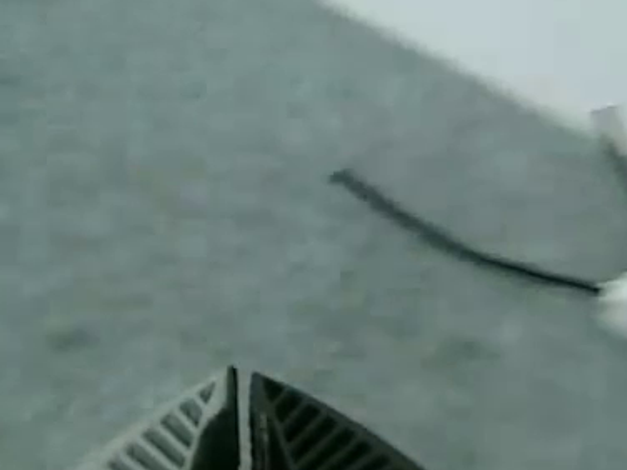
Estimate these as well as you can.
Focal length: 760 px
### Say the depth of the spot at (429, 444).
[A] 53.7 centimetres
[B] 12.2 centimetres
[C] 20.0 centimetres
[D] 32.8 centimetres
C

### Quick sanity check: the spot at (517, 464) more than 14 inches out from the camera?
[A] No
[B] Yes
A

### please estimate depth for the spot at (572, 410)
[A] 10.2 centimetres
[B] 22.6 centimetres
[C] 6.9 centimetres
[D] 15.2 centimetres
B

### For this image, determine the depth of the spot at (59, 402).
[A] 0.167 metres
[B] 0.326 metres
A

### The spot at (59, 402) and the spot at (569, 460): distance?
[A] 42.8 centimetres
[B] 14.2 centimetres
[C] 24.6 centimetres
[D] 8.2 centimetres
B

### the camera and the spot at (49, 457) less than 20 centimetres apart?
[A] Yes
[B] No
A

